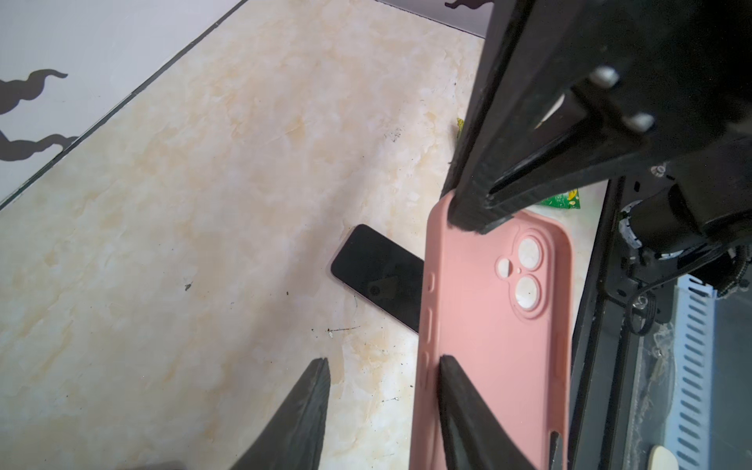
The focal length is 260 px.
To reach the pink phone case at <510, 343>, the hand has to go right.
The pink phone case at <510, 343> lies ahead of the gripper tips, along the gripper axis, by 0.7in.
